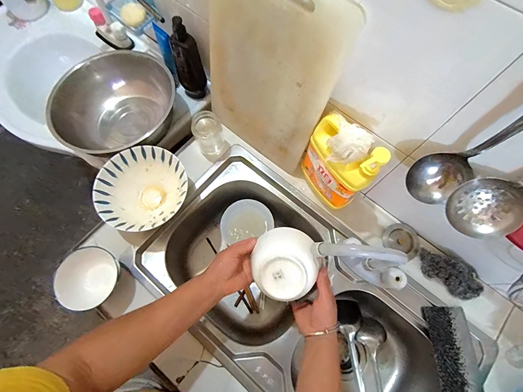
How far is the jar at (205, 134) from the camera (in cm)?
66.5
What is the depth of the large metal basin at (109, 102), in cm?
71.9
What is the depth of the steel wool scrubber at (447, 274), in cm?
59.0
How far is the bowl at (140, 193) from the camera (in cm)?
62.5
